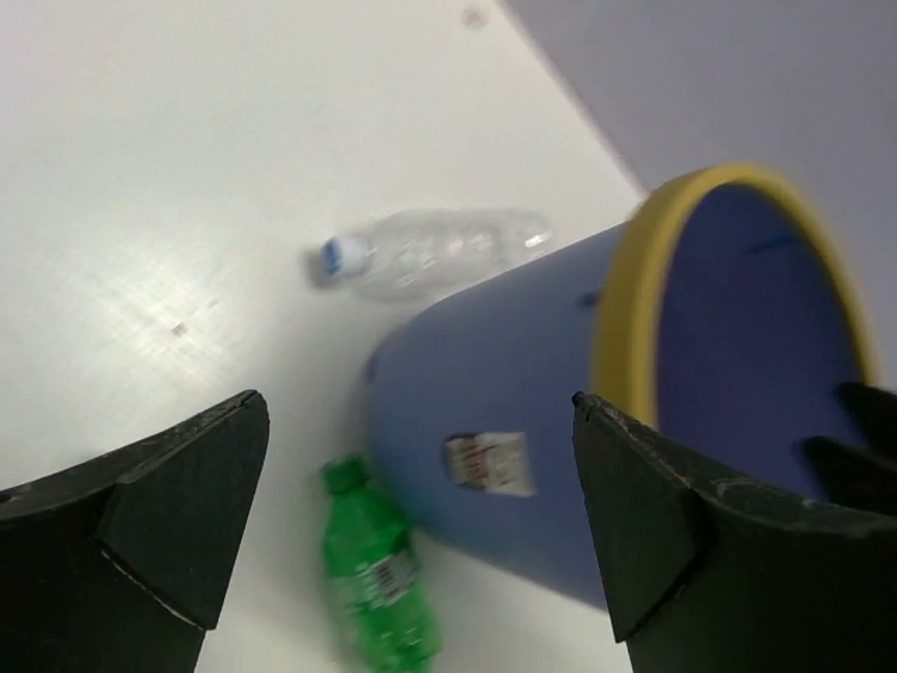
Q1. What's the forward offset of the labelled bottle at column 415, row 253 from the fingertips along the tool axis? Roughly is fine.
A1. 24 cm.

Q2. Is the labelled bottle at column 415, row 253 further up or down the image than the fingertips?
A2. Up.

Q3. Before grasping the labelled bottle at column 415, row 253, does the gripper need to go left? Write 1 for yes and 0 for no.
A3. 1

